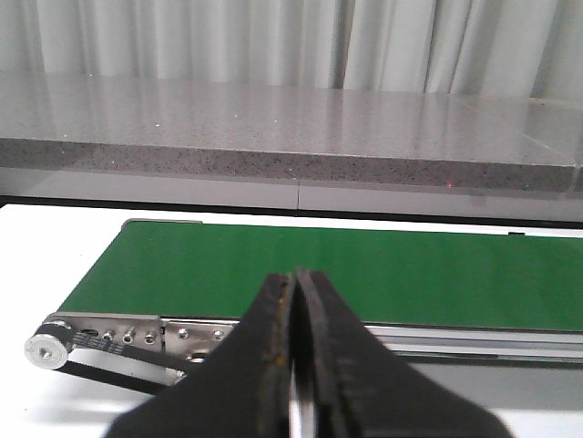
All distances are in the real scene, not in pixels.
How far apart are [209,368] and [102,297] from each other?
0.966 ft

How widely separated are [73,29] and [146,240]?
2.805 ft

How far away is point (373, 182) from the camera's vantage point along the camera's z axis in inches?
24.69

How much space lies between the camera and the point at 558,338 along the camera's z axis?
0.318m

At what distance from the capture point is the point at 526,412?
337mm

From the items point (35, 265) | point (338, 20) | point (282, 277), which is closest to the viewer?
point (282, 277)

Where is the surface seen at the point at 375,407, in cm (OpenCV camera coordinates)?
(1.1, 2.8, 6.1)

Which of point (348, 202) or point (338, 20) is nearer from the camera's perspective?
point (348, 202)

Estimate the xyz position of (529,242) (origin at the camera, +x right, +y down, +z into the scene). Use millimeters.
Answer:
(235, 43, 445)

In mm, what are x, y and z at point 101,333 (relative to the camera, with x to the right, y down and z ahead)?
(-132, 93, 312)

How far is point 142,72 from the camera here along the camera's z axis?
3.578 ft

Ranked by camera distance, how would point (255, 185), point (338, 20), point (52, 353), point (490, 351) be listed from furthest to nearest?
point (338, 20)
point (255, 185)
point (490, 351)
point (52, 353)

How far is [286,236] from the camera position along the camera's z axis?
17.21 inches

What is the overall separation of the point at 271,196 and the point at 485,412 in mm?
589

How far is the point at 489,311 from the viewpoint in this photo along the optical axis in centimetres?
33.5

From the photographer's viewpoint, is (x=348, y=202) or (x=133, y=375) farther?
(x=348, y=202)

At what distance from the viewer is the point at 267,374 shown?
0.071m

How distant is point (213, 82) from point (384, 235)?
80.5 centimetres

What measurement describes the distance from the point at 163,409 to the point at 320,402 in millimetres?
25

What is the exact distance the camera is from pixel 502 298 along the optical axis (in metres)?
0.352

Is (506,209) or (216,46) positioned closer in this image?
(506,209)

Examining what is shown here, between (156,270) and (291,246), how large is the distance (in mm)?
123

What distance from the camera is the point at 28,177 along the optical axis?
63.8 cm
